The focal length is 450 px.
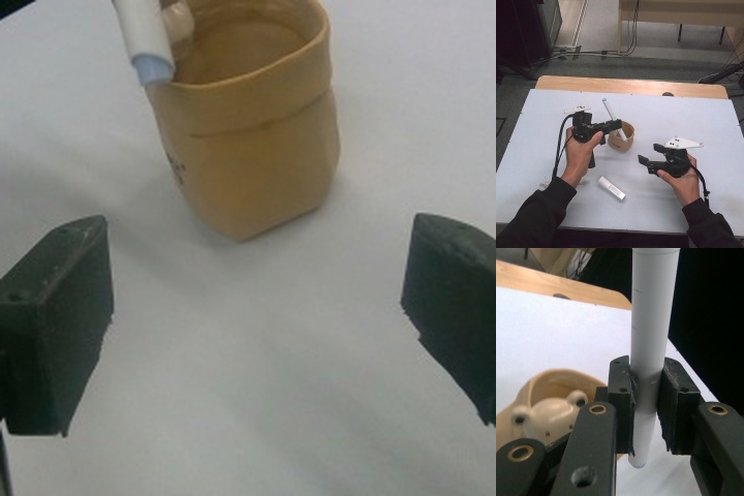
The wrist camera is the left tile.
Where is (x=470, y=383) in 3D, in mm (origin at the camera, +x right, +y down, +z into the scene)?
(41, 25, 84)

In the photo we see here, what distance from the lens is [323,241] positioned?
0.618ft

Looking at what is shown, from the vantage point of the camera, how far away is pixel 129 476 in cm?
14.1

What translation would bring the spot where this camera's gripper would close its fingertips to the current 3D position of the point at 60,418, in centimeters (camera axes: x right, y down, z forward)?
(-3.4, 2.0, -4.1)

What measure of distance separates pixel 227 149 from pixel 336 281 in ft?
0.21

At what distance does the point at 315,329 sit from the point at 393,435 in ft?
0.14

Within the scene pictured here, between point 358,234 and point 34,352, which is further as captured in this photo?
point 358,234

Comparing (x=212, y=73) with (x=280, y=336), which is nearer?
(x=280, y=336)

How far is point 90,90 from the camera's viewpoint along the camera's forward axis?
0.30m

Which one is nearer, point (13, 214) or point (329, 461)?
point (329, 461)

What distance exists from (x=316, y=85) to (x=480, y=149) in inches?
3.97

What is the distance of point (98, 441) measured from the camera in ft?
0.49

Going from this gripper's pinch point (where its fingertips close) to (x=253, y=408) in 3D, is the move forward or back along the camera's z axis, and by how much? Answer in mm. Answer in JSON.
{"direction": "forward", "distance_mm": 36}

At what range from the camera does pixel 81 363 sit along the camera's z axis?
0.08 m

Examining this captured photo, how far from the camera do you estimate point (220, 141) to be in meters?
0.15

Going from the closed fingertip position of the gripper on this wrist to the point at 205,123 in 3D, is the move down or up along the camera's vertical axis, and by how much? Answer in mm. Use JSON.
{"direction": "up", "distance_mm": 49}

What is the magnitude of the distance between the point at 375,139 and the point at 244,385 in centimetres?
13.7

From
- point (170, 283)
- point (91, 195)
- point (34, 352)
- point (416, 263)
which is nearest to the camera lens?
point (34, 352)

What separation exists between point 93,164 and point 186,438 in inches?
6.49

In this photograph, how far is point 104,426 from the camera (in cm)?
15.2

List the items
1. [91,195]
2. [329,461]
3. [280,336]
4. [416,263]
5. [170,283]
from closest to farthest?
1. [416,263]
2. [329,461]
3. [280,336]
4. [170,283]
5. [91,195]

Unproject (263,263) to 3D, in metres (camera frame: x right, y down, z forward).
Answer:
(0.006, 0.006, 0.186)

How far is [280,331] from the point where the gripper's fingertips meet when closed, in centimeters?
5.7

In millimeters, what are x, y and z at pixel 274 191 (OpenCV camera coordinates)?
(10, -22, 173)

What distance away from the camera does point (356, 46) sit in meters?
0.28

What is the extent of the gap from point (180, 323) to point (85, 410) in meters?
0.05

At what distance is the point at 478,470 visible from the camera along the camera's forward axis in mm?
128
